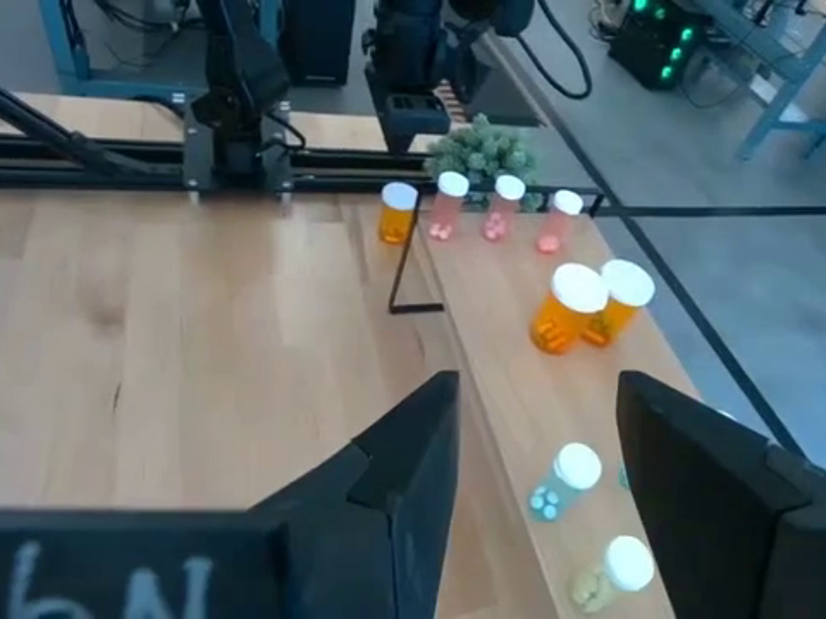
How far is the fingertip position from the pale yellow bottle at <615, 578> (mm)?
The fingertips are 237 mm from the pale yellow bottle at <615, 578>.
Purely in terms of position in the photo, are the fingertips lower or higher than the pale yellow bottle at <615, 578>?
The fingertips are higher in the photo.
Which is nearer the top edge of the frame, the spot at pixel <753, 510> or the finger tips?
The finger tips are closer to the top edge than the spot at pixel <753, 510>.
